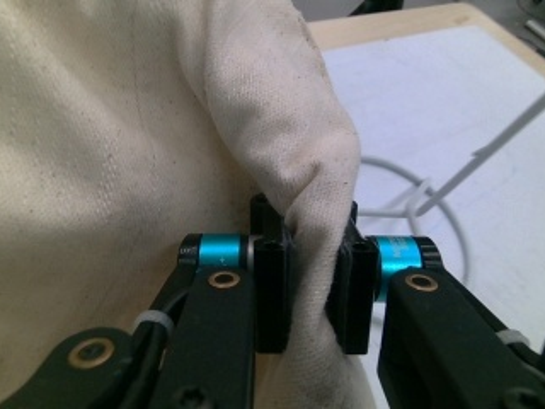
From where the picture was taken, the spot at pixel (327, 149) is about 9.3 centimetres away.
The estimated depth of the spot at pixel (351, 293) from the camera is 8.2 centimetres.
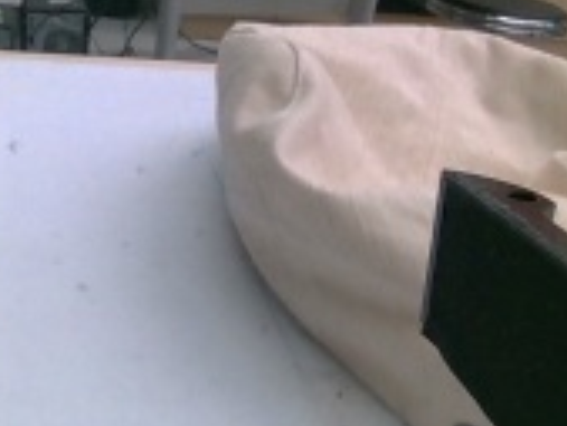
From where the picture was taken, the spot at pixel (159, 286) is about 24.3 centimetres away.
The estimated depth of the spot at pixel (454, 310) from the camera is 10.8 centimetres.
